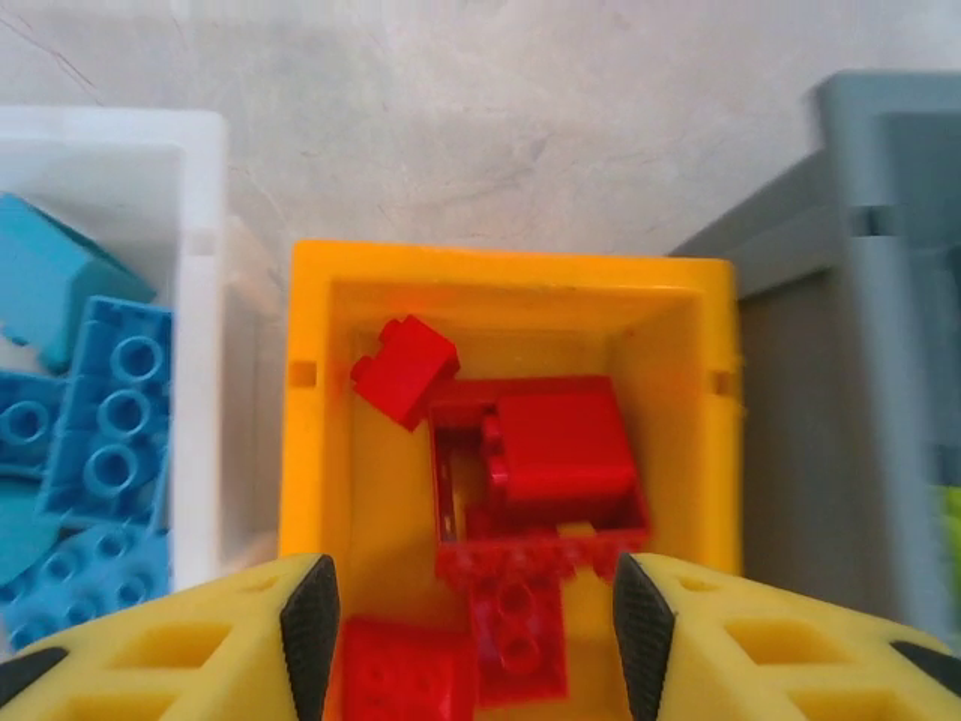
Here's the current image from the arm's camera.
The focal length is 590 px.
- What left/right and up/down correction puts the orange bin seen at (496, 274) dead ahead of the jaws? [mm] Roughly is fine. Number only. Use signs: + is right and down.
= (6, -25)
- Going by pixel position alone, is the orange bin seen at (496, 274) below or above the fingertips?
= Above
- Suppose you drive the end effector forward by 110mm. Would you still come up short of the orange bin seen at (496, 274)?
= Nope
